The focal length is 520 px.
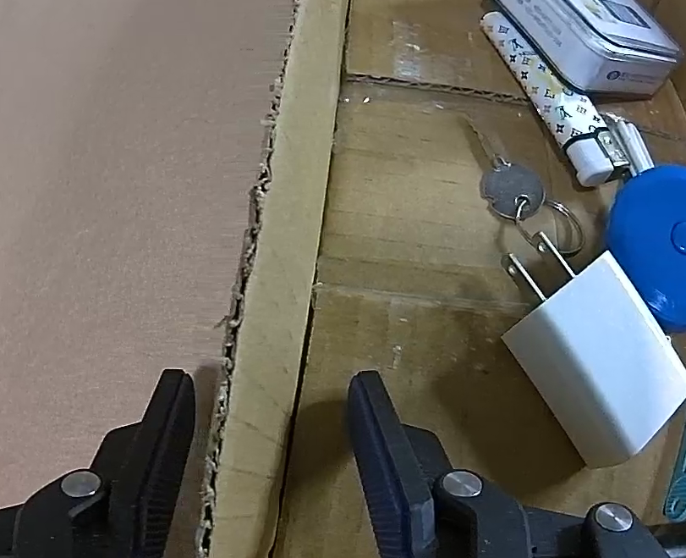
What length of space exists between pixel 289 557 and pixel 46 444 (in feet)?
0.243

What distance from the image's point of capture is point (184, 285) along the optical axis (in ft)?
0.484

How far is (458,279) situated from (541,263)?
0.029 metres

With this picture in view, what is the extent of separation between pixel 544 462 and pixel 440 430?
0.105ft

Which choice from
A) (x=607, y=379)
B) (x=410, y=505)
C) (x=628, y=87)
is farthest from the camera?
(x=628, y=87)

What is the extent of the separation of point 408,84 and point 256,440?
14.0cm

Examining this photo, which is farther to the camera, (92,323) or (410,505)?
(92,323)

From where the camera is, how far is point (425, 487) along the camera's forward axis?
0.083m

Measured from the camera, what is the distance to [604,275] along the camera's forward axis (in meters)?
0.126

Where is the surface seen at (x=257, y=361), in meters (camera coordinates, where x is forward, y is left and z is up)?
(0.089, 0.015, -0.015)

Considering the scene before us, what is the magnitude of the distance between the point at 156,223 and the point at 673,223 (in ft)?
0.522

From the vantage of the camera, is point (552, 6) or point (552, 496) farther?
point (552, 6)

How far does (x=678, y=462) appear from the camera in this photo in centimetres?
12.9

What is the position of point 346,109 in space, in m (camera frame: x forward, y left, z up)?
(0.174, -0.002, 0.058)

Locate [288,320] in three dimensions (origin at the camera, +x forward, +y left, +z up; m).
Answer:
(0.113, 0.012, -0.009)

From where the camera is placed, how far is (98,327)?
0.457ft

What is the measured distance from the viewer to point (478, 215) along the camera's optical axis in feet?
0.529

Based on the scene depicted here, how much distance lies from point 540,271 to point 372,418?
0.080m

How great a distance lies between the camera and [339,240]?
153 millimetres

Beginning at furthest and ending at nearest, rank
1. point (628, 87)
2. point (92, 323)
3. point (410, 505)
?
point (628, 87) > point (92, 323) > point (410, 505)

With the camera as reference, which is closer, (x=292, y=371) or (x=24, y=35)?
(x=292, y=371)

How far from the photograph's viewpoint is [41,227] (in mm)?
150

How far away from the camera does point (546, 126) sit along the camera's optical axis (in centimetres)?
17.9
